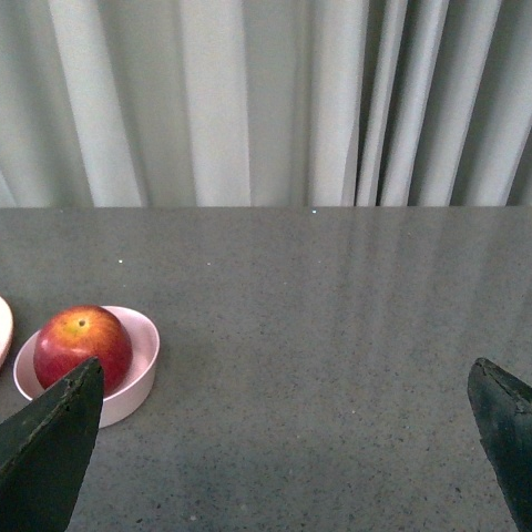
Query: Relative to the TCP, is the apple off to the right?
Result: Nope.
Query: Along the approach vector, what's the offset from the TCP to the apple? Answer in a sentence.
Result: Measured along the approach axis, the fingertips are short of the apple by 20.3 centimetres.
